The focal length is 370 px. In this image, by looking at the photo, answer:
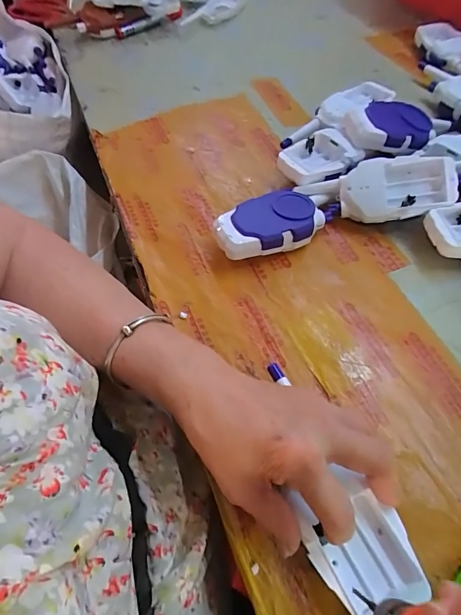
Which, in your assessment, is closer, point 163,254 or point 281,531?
point 281,531

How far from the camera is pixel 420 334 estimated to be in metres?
0.331

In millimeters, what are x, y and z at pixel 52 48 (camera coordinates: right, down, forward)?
(-293, -426, 606)

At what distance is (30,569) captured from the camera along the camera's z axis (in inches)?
5.58

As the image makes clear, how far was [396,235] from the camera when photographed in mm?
393

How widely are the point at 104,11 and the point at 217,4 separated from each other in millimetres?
216

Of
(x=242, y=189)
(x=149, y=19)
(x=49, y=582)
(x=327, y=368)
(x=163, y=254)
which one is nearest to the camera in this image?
(x=49, y=582)

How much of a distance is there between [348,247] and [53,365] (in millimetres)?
308

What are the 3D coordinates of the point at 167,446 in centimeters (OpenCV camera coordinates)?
(-5.1, 11.4, 30.2)

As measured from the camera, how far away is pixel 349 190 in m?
0.383

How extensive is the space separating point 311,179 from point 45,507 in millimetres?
375

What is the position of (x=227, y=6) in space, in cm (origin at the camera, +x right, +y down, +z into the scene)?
(-0.6, -55.9, 68.4)

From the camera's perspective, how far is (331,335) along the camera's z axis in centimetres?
33.4

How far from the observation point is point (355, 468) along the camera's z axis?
0.710 ft

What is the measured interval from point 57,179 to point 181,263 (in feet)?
0.819

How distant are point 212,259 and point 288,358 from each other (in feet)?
0.438

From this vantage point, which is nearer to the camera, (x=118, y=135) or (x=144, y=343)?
(x=144, y=343)

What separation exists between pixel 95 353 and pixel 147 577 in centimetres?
15.0

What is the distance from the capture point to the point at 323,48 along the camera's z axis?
0.780 meters

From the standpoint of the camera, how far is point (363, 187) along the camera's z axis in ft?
1.230

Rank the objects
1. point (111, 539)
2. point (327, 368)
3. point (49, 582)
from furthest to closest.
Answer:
point (327, 368) > point (111, 539) > point (49, 582)

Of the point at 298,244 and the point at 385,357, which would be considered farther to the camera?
the point at 298,244

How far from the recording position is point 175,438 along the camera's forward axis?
307 millimetres
